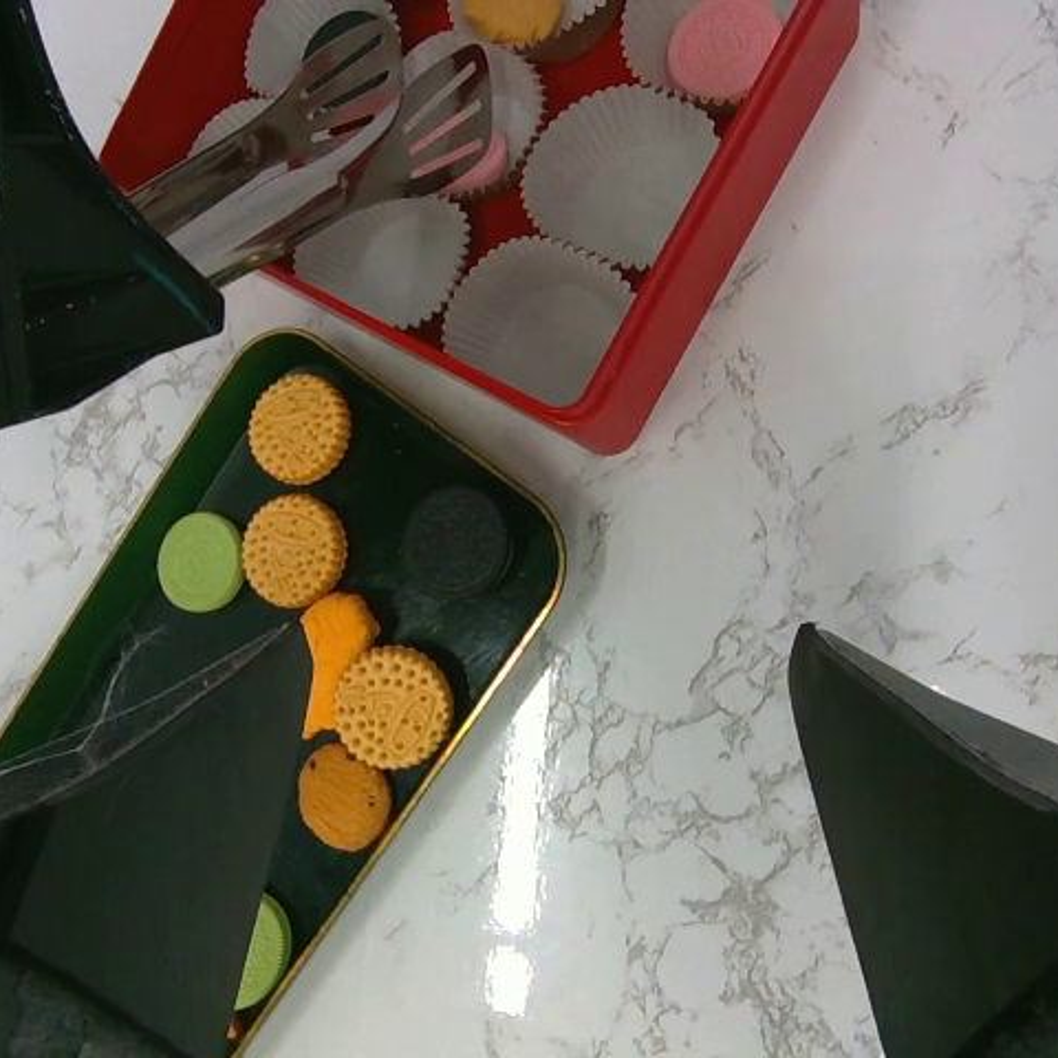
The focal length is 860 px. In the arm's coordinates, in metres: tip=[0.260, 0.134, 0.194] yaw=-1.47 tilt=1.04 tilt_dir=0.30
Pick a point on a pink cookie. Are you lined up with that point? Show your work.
Pink cookie: pixel (719, 49)
Spot straight below the gripper: (707, 653)
Error right in the image ~ 0.015 m
Error up in the image ~ 0.231 m
Image right, in the arm's axes = (cos(yaw), sin(yaw)) = (cos(-1.47), sin(-1.47)) = (0.101, -0.995)
Image up, in the arm's axes = (-sin(yaw), cos(yaw)) = (0.995, 0.101)
Move = error right * image right + error up * image up = 0.015 * (0.101, -0.995) + 0.231 * (0.995, 0.101) = (0.231, 0.008) m
Target = tip + move = (0.260, 0.134) + (0.231, 0.008) = (0.491, 0.142) m
Length of the move = sqrt(0.231**2 + 0.008**2) = 0.231 m
Lined up (within 0.02 m)? 0.231 >= 0.02, so no
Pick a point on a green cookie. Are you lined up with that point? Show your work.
Green cookie: pixel (199, 552)
Spot straight below the gripper: (707, 653)
Error right in the image ~ -0.221 m
Error up in the image ~ 0.045 m
Image right, in the arm's axes = (cos(yaw), sin(yaw)) = (cos(-1.47), sin(-1.47)) = (0.101, -0.995)
Image up, in the arm's axes = (-sin(yaw), cos(yaw)) = (0.995, 0.101)
Move = error right * image right + error up * image up = -0.221 * (0.101, -0.995) + 0.045 * (0.995, 0.101) = (0.022, 0.224) m
Target = tip + move = (0.260, 0.134) + (0.022, 0.224) = (0.282, 0.358) m
Length of the move = sqrt(0.022**2 + 0.224**2) = 0.225 m
Lined up (within 0.02 m)? 0.225 >= 0.02, so no
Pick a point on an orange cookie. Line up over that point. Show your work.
Orange cookie: pixel (292, 549)
Spot straight below the gripper: (707, 653)
Error right in the image ~ -0.170 m
Error up in the image ~ 0.043 m
Image right, in the arm's axes = (cos(yaw), sin(yaw)) = (cos(-1.47), sin(-1.47)) = (0.101, -0.995)
Image up, in the arm's axes = (-sin(yaw), cos(yaw)) = (0.995, 0.101)
Move = error right * image right + error up * image up = -0.170 * (0.101, -0.995) + 0.043 * (0.995, 0.101) = (0.026, 0.173) m
Target = tip + move = (0.260, 0.134) + (0.026, 0.173) = (0.286, 0.307) m
Length of the move = sqrt(0.026**2 + 0.173**2) = 0.175 m
Lined up to begin with (within 0.02 m)? 0.175 >= 0.02, so no
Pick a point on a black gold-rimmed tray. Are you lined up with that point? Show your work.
Black gold-rimmed tray: pixel (126, 638)
Spot straight below the gripper: (707, 653)
Error right in the image ~ -0.268 m
Error up in the image ~ 0.008 m
Image right, in the arm's axes = (cos(yaw), sin(yaw)) = (cos(-1.47), sin(-1.47)) = (0.101, -0.995)
Image up, in the arm's axes = (-sin(yaw), cos(yaw)) = (0.995, 0.101)
Move = error right * image right + error up * image up = -0.268 * (0.101, -0.995) + 0.008 * (0.995, 0.101) = (-0.019, 0.267) m
Target = tip + move = (0.260, 0.134) + (-0.019, 0.267) = (0.241, 0.401) m
Length of the move = sqrt((-0.019)**2 + 0.267**2) = 0.268 m
Lined up (within 0.02 m)? 0.268 >= 0.02, so no
